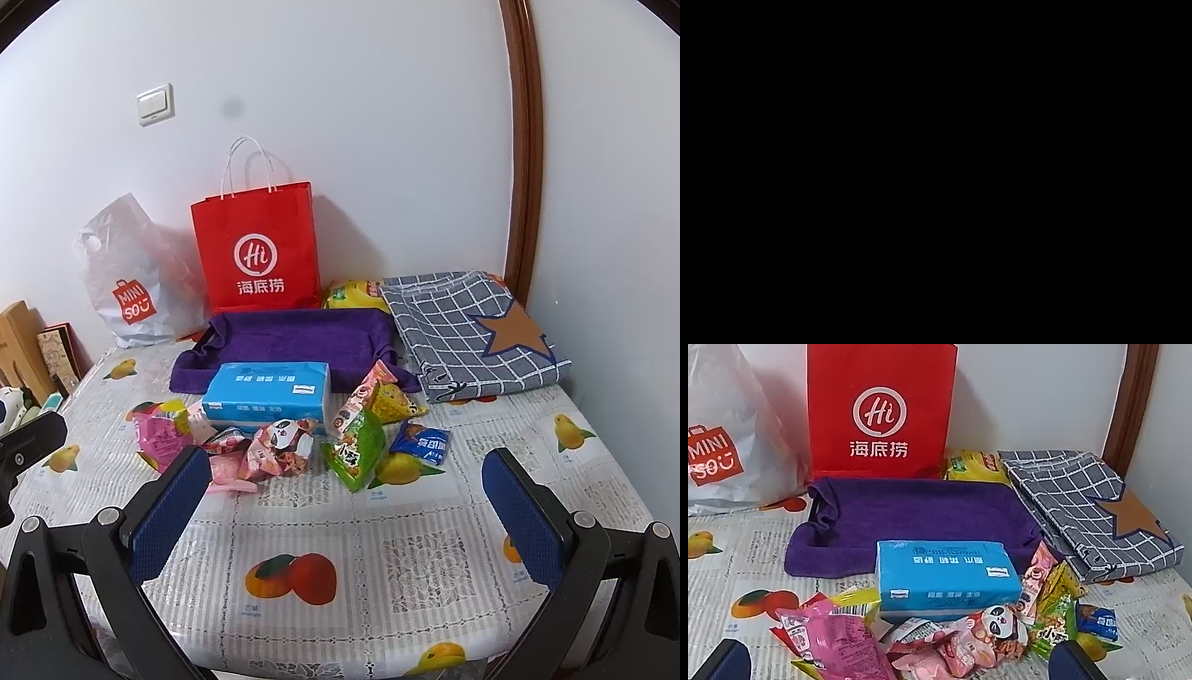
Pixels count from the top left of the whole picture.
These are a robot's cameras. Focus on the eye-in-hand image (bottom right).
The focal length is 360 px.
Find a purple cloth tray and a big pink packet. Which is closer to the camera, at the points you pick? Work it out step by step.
Purple cloth tray: at (913, 515), depth ~ 57.8 cm
Big pink packet: at (843, 649), depth ~ 29.7 cm
Comparison: 29.7 < 57.8
Closer to the camera: big pink packet
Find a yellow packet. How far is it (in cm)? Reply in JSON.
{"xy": [975, 468], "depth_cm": 65.5}
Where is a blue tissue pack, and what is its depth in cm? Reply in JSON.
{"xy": [946, 582], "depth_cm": 36.9}
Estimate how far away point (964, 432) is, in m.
0.704
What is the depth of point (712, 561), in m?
0.454
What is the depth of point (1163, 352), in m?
0.546
